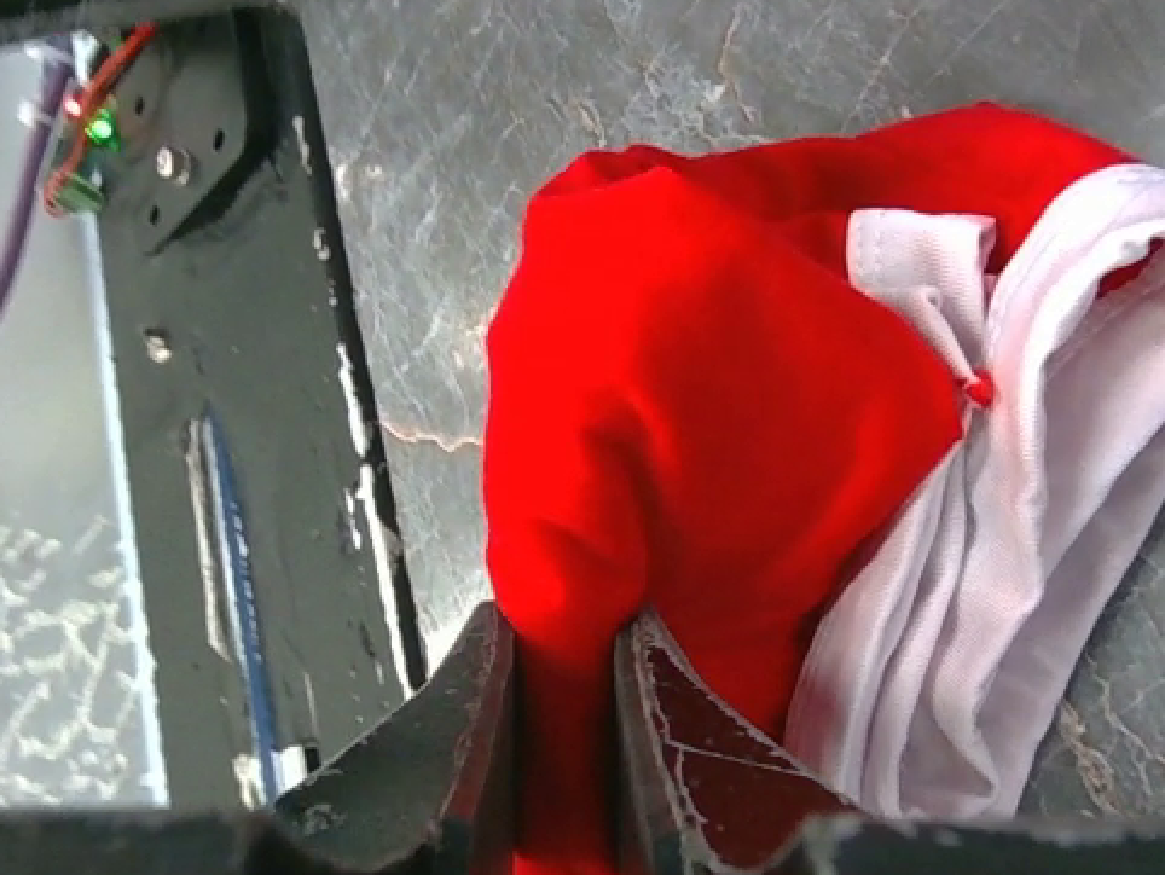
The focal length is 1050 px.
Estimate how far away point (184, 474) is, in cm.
30.6
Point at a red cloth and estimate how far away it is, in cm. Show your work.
Position in the image: (723, 426)
Edges: (488, 359), (846, 575)
Apparent size = sqrt((846 - 488)^2 + (575 - 359)^2) = 418 px
Actual size: about 5.5 cm
Distance = focal length * actual size / apparent size = 1050 * 5.5 / 418 = 13.8 cm
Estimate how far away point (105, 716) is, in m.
0.336
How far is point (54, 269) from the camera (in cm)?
38.4
